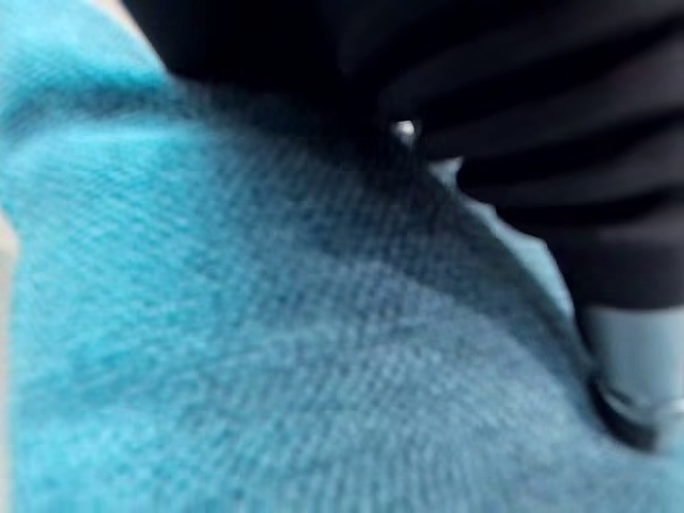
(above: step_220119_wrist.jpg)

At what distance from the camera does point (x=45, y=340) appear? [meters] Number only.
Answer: 0.082
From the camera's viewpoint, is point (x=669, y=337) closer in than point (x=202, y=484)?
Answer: no
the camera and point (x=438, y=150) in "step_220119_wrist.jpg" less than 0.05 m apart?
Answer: no
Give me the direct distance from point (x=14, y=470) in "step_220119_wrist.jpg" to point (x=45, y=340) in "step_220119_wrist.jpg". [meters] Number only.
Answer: 0.029
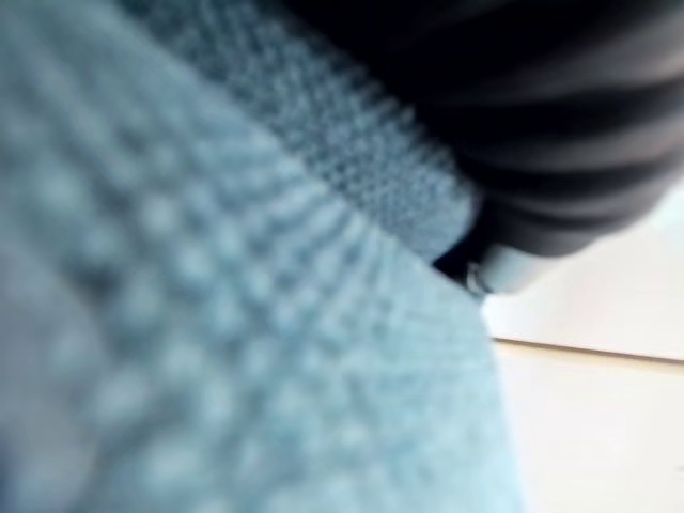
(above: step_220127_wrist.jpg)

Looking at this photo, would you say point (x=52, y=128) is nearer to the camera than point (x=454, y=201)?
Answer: yes
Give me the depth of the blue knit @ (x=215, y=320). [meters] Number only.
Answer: 0.032
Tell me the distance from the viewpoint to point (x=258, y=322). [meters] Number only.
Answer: 0.034
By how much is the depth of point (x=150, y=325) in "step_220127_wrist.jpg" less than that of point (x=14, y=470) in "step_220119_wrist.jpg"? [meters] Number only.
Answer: 0.040
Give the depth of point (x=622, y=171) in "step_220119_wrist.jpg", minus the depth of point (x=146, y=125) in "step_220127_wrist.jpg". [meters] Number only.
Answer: 0.032
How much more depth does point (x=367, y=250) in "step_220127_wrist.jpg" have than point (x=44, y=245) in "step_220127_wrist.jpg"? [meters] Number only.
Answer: 0.022
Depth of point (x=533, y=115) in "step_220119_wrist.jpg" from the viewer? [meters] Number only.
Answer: 0.061
